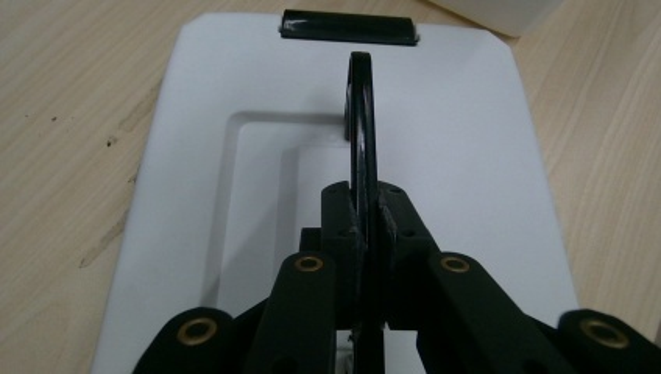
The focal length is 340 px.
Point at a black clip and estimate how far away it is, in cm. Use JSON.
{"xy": [348, 27], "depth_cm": 16.8}
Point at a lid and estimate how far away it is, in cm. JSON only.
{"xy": [476, 156], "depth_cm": 16.0}
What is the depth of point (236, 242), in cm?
14.7
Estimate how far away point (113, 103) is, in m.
0.185
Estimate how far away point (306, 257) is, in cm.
7.6
